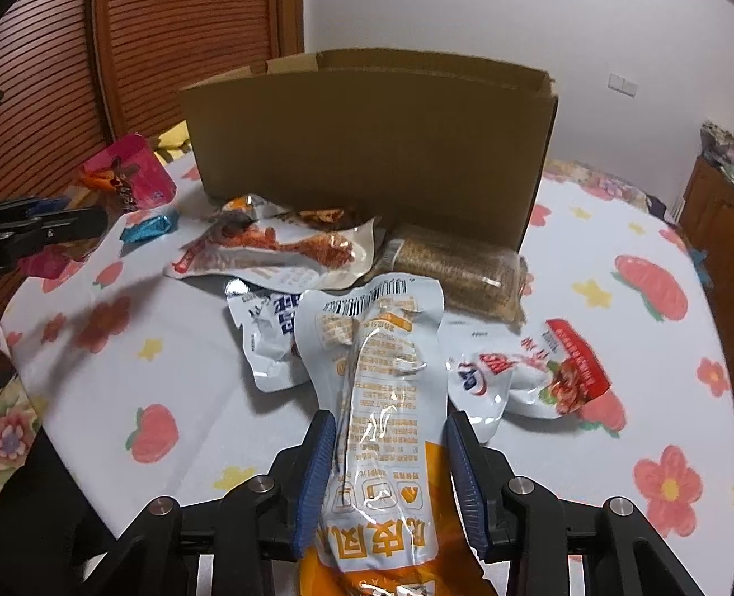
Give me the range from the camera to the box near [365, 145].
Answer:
It's 21.7 cm away.
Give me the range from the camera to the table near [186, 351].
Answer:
It's 18.7 cm away.
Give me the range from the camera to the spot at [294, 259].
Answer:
It's 21.4 cm away.
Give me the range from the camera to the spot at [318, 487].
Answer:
It's 8.3 cm away.
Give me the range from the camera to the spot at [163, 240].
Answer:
It's 28.0 cm away.
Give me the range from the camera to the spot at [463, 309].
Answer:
It's 19.9 cm away.
